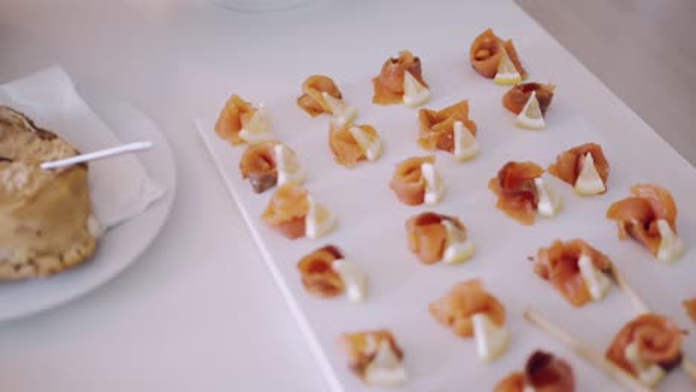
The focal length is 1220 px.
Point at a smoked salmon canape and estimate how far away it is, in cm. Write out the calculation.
Location: (576, 270)
Edge pixels: (537, 253), (610, 288)
Size in the image = √((610 − 537)² + (288 − 253)²) = 81 px
True size ≈ 4.5 cm
Distance = focal length × true size ÷ size in the image = 1220 × 4.5 ÷ 81 = 67.8 cm
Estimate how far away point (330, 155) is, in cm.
76.0
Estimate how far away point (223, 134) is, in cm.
77.1
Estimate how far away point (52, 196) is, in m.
0.657
